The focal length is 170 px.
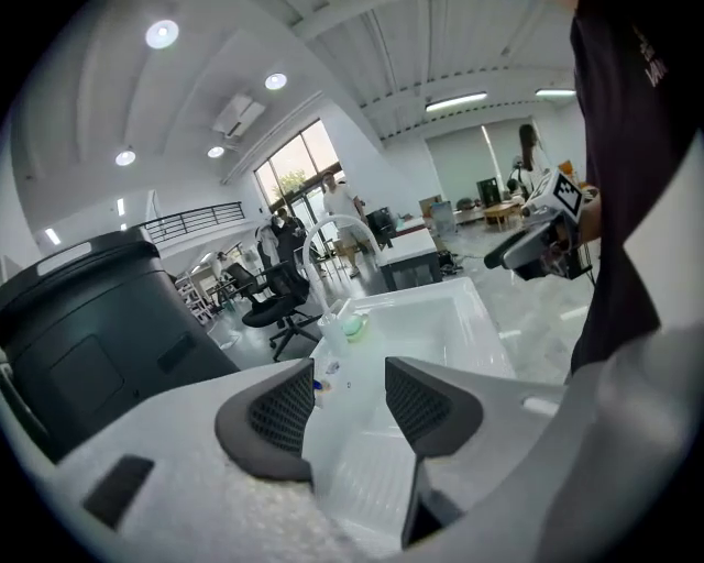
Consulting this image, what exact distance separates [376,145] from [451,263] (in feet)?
10.896

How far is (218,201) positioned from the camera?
4.758 metres

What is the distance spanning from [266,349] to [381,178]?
4704 mm

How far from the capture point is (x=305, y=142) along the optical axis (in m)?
4.337

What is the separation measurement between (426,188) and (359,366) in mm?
4896

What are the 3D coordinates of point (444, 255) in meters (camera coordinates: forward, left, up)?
(2.349, -1.414, 0.352)

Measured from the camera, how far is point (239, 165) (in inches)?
177.61

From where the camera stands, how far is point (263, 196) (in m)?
5.472

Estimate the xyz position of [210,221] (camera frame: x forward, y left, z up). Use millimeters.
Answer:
(4435, 4759, 1917)

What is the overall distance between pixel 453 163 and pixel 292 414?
539.7cm

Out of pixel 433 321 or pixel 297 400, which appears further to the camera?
pixel 433 321

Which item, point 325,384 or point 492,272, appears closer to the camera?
point 325,384

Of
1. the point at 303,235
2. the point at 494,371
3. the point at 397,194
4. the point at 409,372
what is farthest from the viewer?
the point at 397,194

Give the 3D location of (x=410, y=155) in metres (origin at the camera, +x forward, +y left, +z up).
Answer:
(3.726, -1.557, 3.293)

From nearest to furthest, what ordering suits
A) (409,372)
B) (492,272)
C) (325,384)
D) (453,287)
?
(409,372) → (325,384) → (453,287) → (492,272)

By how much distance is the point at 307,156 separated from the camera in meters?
4.542

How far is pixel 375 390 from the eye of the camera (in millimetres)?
414

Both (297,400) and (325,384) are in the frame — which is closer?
(297,400)

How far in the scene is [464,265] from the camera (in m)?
2.145

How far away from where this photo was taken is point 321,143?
4.260 meters

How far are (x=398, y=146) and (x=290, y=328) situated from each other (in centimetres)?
493.3

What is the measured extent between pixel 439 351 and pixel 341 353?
1.021 feet

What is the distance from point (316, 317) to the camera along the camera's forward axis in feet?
5.228
